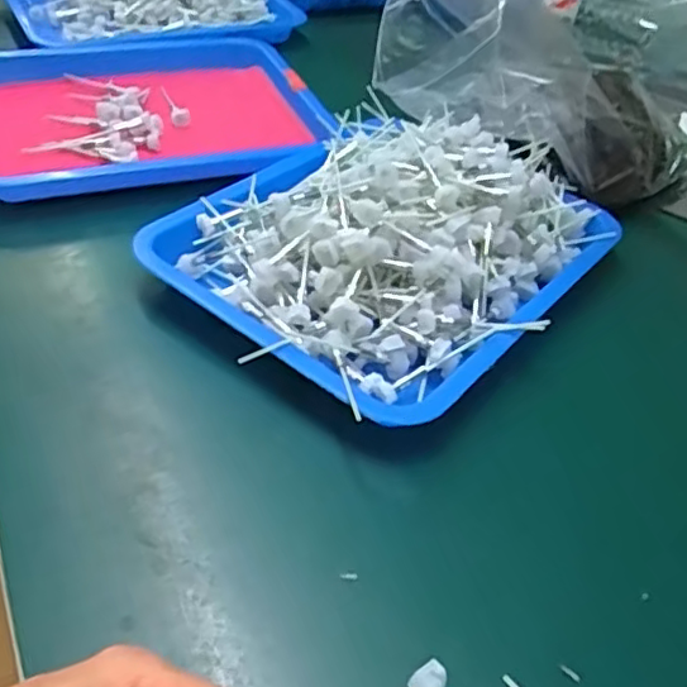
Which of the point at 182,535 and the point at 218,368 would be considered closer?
the point at 182,535

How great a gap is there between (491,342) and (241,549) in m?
0.211

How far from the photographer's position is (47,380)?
472mm

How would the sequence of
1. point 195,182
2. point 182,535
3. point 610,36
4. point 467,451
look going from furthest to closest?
point 610,36, point 195,182, point 467,451, point 182,535

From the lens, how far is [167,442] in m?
0.440

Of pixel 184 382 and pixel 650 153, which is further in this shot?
pixel 650 153

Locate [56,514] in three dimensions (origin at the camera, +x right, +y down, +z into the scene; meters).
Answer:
(-0.156, 0.093, 0.398)

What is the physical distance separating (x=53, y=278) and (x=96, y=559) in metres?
0.249

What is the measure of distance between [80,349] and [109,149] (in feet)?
0.825

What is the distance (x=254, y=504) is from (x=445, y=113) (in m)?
0.400

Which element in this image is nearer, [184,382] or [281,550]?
[281,550]

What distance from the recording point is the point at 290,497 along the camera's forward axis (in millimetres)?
420

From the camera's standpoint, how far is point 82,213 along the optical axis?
2.007 ft

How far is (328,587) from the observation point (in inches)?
14.95

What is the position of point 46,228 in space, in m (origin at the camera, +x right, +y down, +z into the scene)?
(-0.243, -0.094, 0.595)

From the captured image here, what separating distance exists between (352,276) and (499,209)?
13.5 cm

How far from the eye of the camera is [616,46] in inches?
40.76

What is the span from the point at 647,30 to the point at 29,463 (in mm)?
933

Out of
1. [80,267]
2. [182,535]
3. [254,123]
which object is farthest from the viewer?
[254,123]

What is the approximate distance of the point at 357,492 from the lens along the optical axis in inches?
16.71

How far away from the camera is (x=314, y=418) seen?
45.7cm

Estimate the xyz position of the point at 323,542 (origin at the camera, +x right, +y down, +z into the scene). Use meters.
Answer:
(-0.011, 0.107, 0.400)

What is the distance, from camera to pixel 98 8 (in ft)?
2.987
